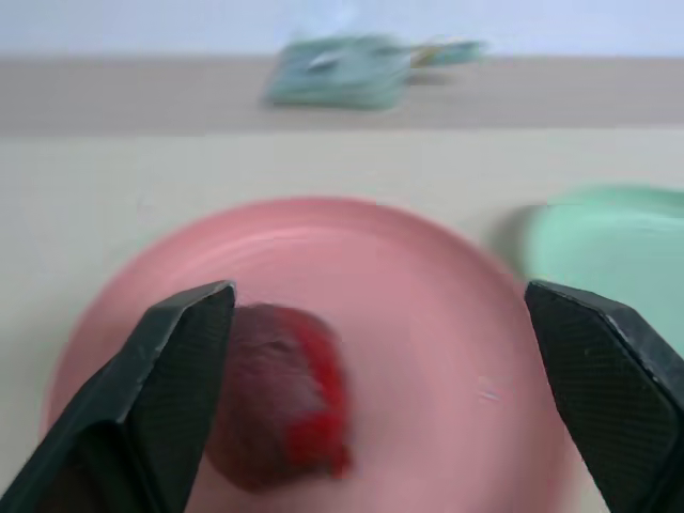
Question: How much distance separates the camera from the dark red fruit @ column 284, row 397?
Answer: 124 millimetres.

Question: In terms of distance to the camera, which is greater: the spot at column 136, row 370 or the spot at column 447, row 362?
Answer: The spot at column 447, row 362.

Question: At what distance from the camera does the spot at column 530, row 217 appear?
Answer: 267 millimetres.

